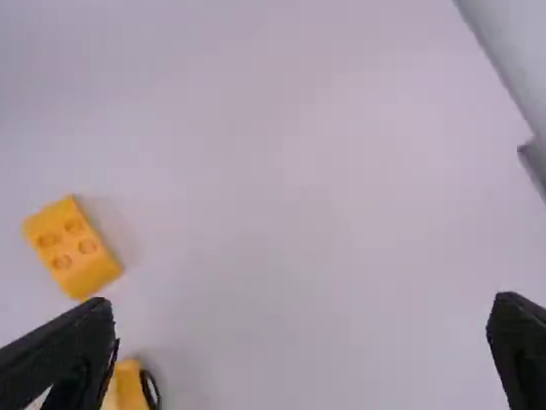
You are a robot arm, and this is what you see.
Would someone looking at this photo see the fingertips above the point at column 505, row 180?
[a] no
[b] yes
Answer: [a] no
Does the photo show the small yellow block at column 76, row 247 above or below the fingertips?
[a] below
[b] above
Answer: [b] above
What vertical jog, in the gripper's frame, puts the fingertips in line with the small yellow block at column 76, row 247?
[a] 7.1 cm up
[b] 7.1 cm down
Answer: [b] 7.1 cm down
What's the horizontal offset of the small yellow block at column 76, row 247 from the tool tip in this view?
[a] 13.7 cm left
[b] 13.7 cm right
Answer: [a] 13.7 cm left
